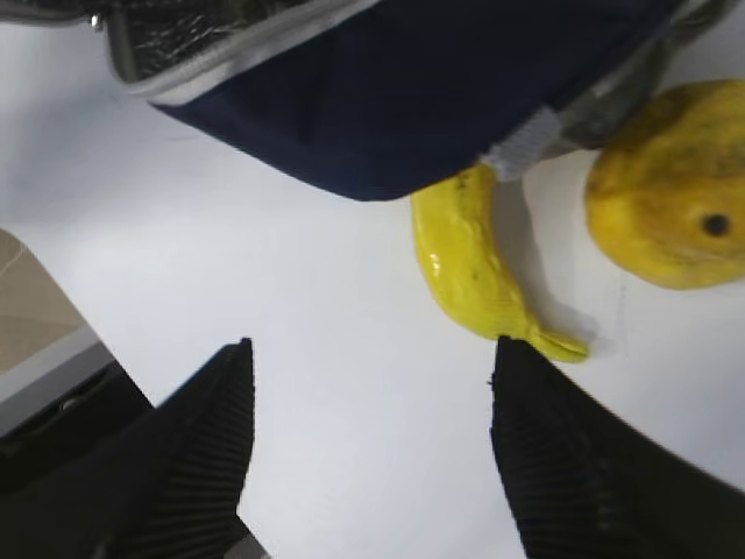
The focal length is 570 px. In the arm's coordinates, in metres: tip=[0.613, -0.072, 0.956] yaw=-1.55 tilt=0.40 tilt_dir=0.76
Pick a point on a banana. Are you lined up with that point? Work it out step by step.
Banana: at (474, 288)
Going straight down, the gripper lands at: (440, 285)
Gap right in the picture ≈ 0.013 m
Gap up in the picture ≈ 0.000 m
Picture right, in the arm's axes = (cos(yaw), sin(yaw)) = (cos(-1.55), sin(-1.55)) = (0.021, -1.000)
Picture up, in the arm's axes = (-sin(yaw), cos(yaw)) = (1.000, 0.021)
Move = gap right · picture right + gap up · picture up = 0.013 · (0.021, -1.000) + 0.000 · (1.000, 0.021) = (0.000, -0.013) m
New position = tip + move = (0.613, -0.072) + (0.000, -0.013) = (0.613, -0.085) m
Length of the move = √(0.000² + (-0.013)²) = 0.013 m
Lined up (within 0.02 m)? 0.013 < 0.02, so yes
